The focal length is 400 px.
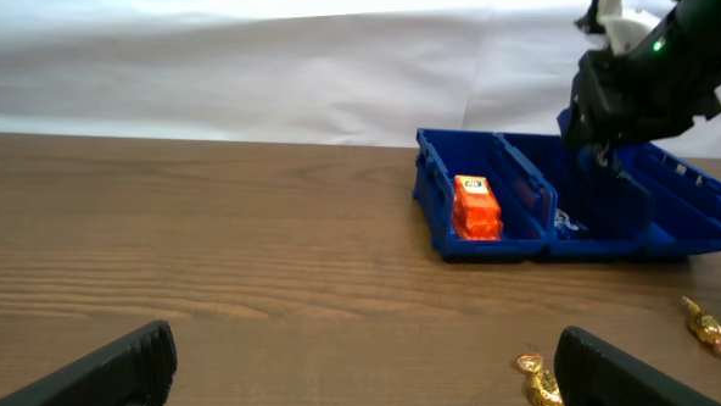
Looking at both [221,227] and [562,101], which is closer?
[221,227]

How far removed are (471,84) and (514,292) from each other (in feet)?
1.114

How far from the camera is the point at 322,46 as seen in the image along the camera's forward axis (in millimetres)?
545

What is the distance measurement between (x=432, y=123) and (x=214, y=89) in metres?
0.330

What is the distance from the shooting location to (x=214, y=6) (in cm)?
51.1

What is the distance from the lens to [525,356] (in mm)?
300

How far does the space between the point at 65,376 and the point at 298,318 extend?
25.8 cm

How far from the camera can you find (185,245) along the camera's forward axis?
1.274ft

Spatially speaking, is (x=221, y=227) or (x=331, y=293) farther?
(x=221, y=227)

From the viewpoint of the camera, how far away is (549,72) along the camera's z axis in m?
0.583

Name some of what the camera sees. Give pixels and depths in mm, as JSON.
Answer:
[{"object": "tray", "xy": [487, 246], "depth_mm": 375}, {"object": "white wall", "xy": [219, 67], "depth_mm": 552}]

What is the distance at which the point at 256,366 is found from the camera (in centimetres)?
28.0

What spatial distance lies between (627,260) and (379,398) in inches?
12.60

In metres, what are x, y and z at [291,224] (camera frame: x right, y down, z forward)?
(-0.075, 0.024, 0.433)

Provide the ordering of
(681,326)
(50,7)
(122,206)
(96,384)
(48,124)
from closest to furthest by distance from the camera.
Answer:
1. (96,384)
2. (681,326)
3. (122,206)
4. (50,7)
5. (48,124)

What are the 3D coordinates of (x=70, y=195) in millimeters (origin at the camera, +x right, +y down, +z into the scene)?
(-335, -8, 448)

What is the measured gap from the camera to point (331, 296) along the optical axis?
343 millimetres

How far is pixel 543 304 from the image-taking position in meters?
0.354
